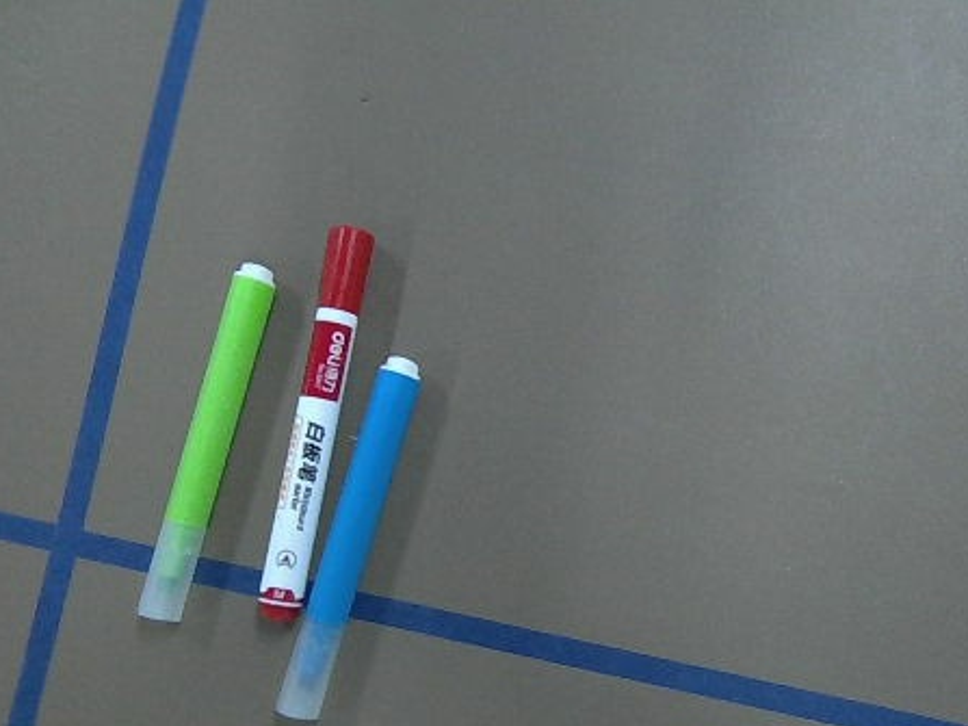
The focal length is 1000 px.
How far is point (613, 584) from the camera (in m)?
0.364
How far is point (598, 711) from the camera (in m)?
0.361
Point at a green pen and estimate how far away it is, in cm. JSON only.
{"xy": [250, 287], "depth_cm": 36.5}
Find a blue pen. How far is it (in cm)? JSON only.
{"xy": [395, 386], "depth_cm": 35.9}
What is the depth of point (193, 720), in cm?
36.5
